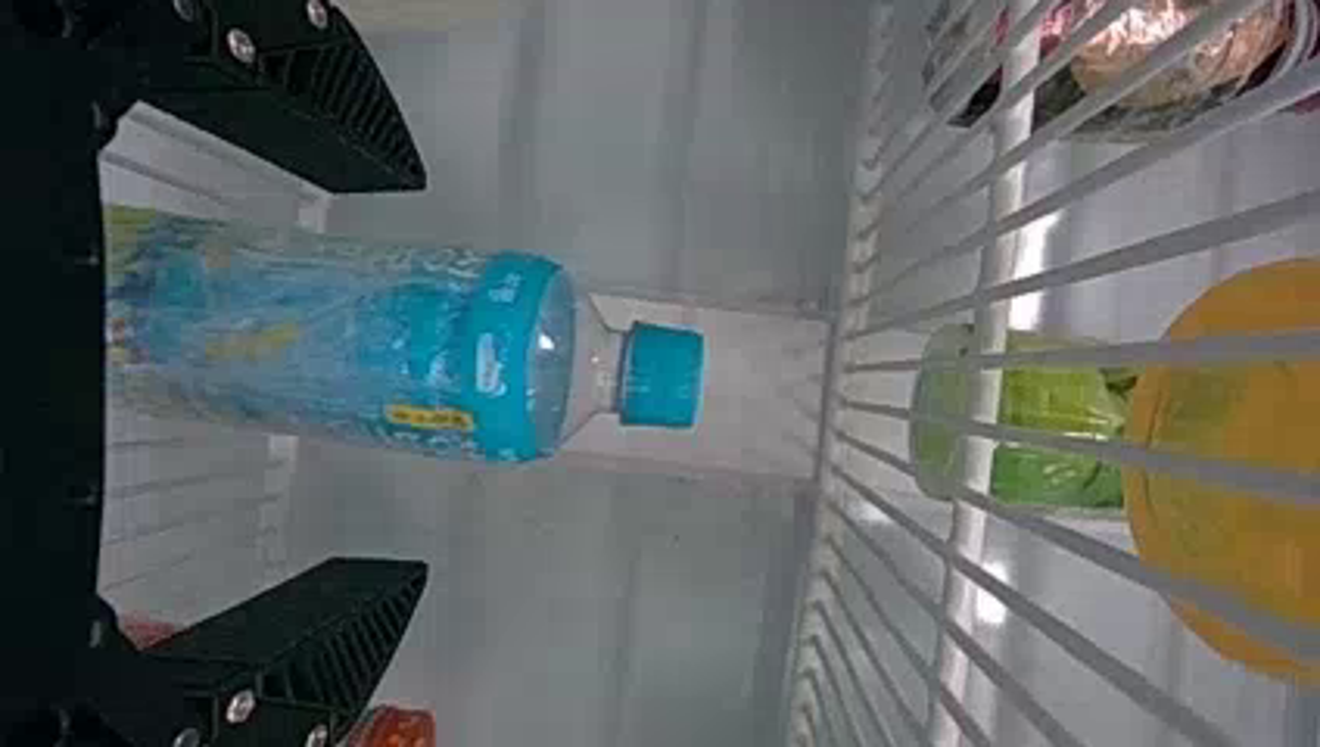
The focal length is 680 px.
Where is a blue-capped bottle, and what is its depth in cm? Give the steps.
Position in the image: (434, 350)
Opposite edges: (387, 444), (410, 246)
Span in the image = sqrt((410 - 387)**2 + (444 - 246)**2) = 199 px
Physical span ~ 5.7 cm
Distance from the camera = focal length * physical span / span in the image = 680 * 5.7 / 199 = 19.5 cm
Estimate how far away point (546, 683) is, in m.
0.368
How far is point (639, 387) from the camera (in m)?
0.197
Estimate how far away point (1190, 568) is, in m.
0.106
